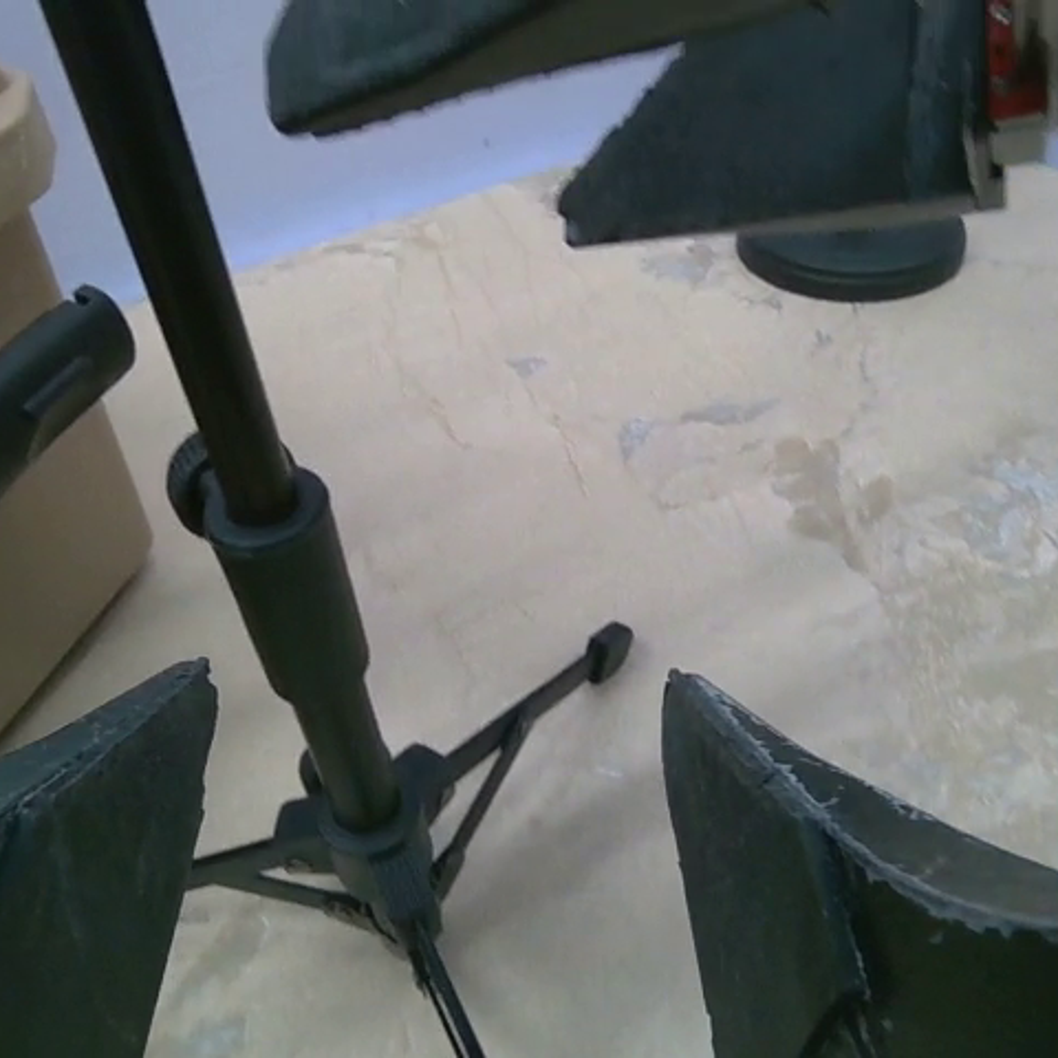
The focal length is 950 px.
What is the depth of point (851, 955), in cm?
7.5
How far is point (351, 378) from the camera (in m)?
0.441
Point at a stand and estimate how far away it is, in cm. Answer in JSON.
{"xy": [884, 263], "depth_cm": 44.3}
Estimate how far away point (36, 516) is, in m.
0.293
